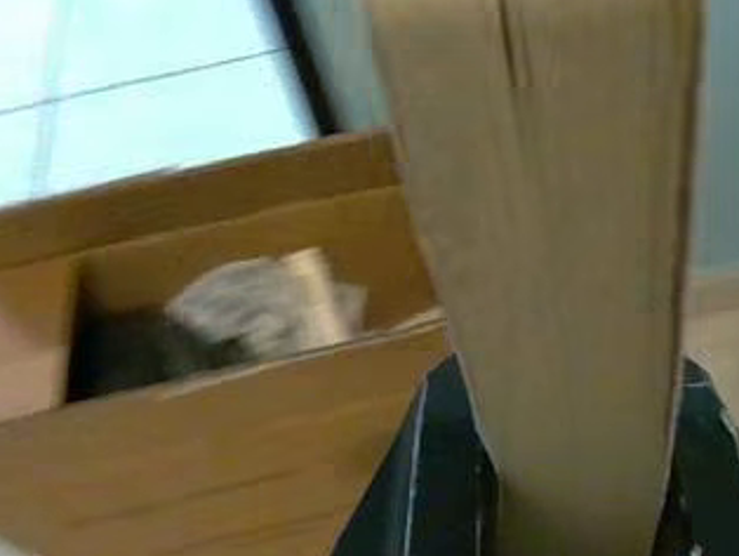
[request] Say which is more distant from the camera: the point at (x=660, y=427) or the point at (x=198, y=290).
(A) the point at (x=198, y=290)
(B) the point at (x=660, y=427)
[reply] (A) the point at (x=198, y=290)
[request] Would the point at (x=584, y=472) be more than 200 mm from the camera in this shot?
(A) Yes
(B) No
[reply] (B) No
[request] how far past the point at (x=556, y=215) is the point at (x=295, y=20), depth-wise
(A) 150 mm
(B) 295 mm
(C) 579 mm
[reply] (C) 579 mm
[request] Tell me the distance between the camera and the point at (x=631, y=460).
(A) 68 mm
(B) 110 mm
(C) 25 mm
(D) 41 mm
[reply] (A) 68 mm
